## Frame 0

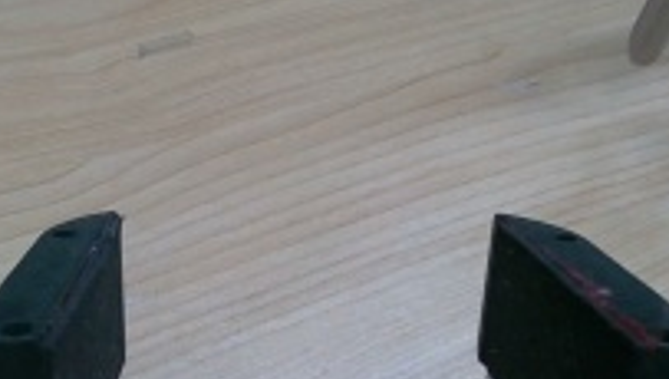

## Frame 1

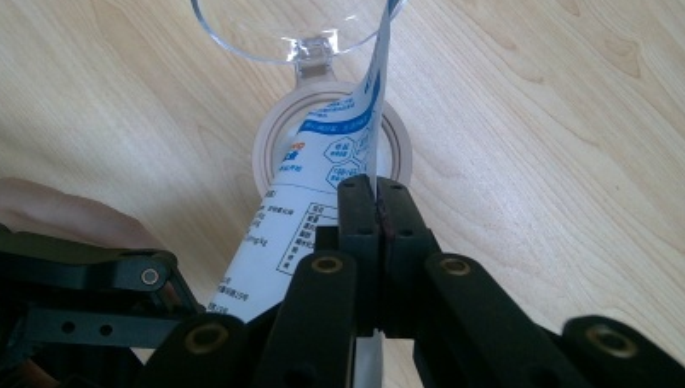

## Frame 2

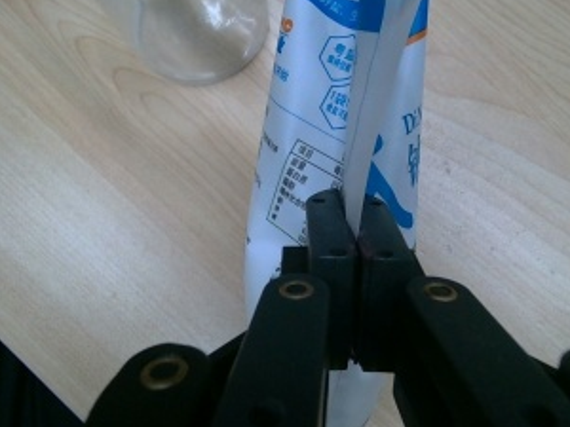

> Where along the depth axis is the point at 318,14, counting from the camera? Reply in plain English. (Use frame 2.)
9.4 centimetres.
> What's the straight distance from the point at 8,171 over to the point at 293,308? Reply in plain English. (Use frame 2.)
roughly 21.8 centimetres
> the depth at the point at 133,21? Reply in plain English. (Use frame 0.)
About 27.0 centimetres.
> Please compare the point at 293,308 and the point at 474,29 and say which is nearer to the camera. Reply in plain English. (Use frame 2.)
The nearer one is the point at 293,308.
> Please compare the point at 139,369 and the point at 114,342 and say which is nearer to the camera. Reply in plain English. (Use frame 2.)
The point at 139,369 is in front.
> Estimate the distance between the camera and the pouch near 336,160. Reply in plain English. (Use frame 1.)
I'd estimate 14.7 centimetres.
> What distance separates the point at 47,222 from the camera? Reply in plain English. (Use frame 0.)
The camera is 18.7 centimetres from the point at 47,222.
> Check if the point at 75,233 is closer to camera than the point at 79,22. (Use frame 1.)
yes
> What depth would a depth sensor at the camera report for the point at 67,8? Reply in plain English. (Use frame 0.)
The depth is 27.3 centimetres.
